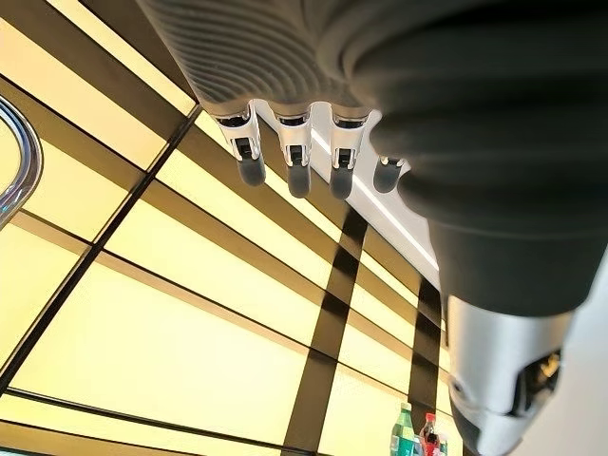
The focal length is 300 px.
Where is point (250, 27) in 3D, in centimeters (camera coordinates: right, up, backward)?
(-1.3, 4.7, -6.5)

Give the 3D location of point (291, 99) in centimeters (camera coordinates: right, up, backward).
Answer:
(-0.6, 4.4, -8.9)

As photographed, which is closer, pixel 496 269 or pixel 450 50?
pixel 450 50

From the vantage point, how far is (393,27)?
48 millimetres

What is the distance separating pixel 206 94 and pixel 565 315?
0.117m

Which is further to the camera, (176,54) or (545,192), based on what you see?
(176,54)

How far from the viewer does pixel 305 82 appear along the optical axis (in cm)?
8.1

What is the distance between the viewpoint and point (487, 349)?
0.083 metres

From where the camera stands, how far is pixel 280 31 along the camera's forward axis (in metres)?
0.064

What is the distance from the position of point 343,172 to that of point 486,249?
0.126 metres

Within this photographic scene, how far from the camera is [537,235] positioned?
2.30 inches

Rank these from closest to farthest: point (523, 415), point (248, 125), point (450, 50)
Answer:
point (450, 50)
point (523, 415)
point (248, 125)

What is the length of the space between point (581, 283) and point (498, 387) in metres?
0.042

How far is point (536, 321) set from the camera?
72mm

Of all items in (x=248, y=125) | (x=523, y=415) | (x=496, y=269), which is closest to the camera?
(x=496, y=269)

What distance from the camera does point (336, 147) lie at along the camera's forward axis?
0.534 feet

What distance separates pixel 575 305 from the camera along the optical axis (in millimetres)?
69

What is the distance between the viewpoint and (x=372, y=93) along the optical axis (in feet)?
0.199

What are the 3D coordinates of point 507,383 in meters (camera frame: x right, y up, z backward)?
(0.058, -0.041, -0.088)

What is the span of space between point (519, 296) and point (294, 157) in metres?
0.132

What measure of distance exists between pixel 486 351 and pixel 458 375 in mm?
18

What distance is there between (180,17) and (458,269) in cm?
8.7

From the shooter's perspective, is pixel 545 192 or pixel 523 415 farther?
pixel 523 415
